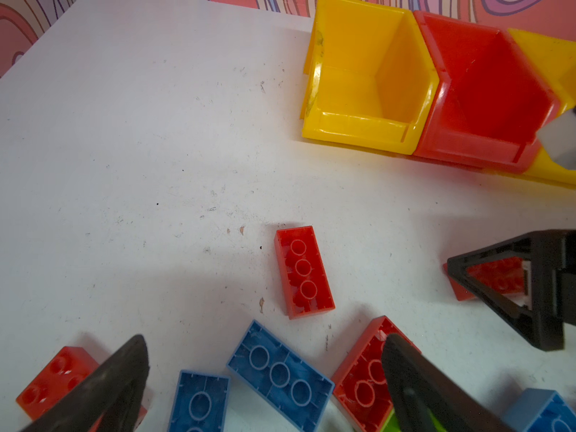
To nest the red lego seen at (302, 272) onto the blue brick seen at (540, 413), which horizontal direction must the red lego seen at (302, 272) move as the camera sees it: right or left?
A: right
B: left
A
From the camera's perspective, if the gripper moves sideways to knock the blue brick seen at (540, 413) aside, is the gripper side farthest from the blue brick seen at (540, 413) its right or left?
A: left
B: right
A
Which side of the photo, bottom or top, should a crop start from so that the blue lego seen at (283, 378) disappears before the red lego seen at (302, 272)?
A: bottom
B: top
A
